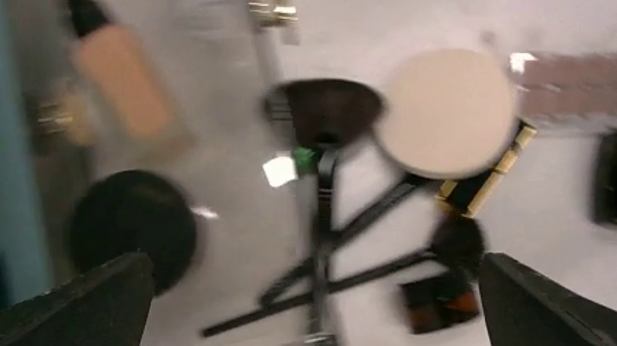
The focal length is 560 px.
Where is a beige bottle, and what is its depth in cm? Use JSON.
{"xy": [109, 56], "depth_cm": 26.6}
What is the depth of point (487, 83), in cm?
35.1
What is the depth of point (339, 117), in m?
0.35
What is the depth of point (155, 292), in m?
0.26
